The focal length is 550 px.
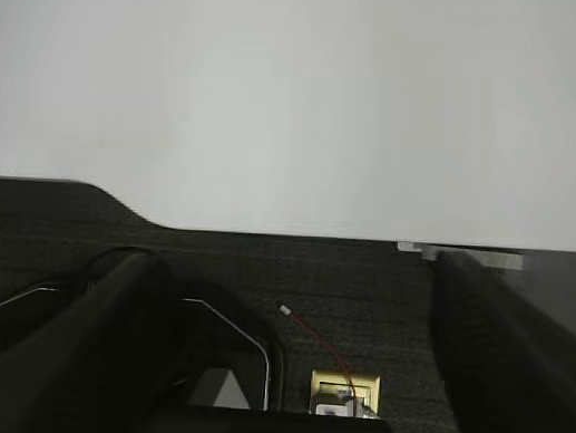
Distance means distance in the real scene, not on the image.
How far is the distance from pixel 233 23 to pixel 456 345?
0.27 m

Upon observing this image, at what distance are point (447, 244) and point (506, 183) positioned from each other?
0.05 m

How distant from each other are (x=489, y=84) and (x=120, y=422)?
287 mm

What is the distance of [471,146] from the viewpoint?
31.5cm

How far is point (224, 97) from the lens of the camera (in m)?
0.32

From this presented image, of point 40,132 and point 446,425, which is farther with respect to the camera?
point 446,425

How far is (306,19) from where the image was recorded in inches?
12.74

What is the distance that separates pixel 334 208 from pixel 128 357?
0.724 ft

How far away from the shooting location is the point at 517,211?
12.25 inches

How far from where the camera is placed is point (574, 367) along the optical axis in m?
0.08

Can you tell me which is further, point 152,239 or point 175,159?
point 152,239

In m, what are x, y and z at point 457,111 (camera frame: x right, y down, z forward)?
(0.100, -0.062, 0.317)

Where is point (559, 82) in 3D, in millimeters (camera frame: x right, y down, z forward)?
(161, -79, 316)

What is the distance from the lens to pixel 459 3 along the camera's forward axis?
32.2 centimetres

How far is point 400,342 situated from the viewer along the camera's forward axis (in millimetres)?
932

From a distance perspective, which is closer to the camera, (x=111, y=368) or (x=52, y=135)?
(x=111, y=368)

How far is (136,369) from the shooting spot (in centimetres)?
10.7
